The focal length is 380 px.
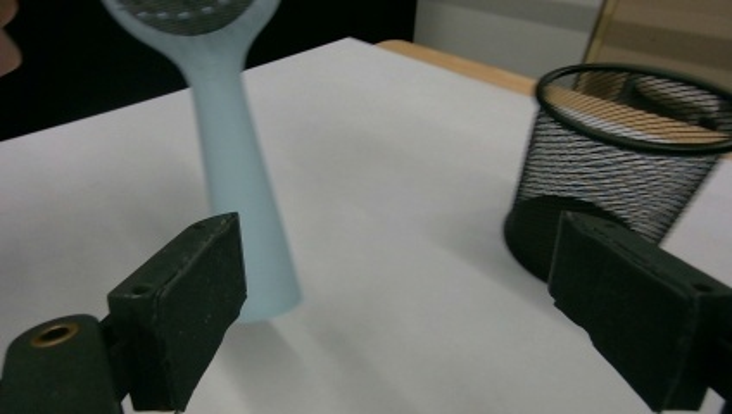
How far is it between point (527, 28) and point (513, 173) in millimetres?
1288

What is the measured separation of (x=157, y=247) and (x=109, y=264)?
1.12 inches

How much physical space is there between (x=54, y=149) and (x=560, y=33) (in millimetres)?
1428

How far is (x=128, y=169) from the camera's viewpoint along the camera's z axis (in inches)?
12.25

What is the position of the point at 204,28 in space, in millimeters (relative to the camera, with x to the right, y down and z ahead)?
(-59, -66, 137)

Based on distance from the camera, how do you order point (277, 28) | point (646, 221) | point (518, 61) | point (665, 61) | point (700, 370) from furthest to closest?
point (518, 61) → point (665, 61) → point (277, 28) → point (646, 221) → point (700, 370)

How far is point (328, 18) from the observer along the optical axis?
113.8 centimetres

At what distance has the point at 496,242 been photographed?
241 millimetres

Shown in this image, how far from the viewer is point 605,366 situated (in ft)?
0.58

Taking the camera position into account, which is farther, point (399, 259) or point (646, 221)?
point (399, 259)

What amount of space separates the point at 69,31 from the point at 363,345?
36.27 inches

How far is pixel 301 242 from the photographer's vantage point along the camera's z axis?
0.802 ft

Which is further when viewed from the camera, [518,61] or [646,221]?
[518,61]

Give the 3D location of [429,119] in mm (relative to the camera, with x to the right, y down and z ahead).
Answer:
(62, -84, 365)

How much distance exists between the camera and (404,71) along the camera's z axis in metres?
0.46

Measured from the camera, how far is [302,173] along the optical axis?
0.30 metres

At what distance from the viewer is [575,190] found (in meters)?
0.18

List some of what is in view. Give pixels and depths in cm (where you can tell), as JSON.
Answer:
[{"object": "black mesh cup", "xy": [622, 156]}, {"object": "brush handle", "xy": [242, 199], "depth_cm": 14.4}]
